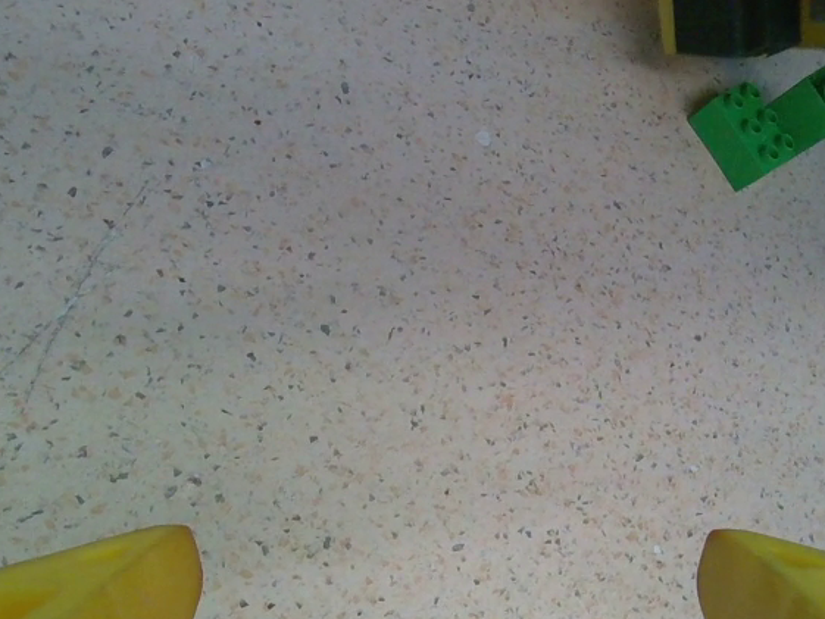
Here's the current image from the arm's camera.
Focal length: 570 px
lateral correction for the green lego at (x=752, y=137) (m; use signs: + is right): 0.156
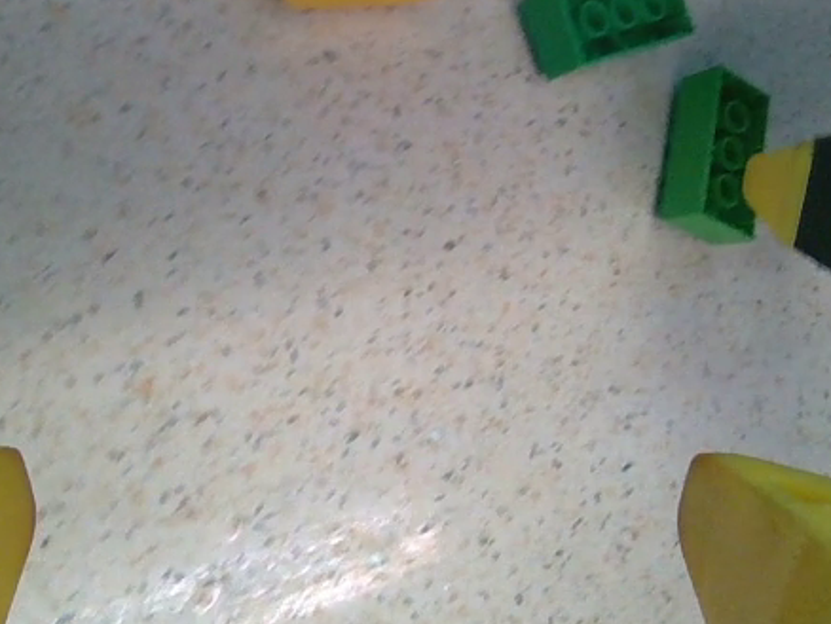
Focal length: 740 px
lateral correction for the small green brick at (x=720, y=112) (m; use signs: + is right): 0.145
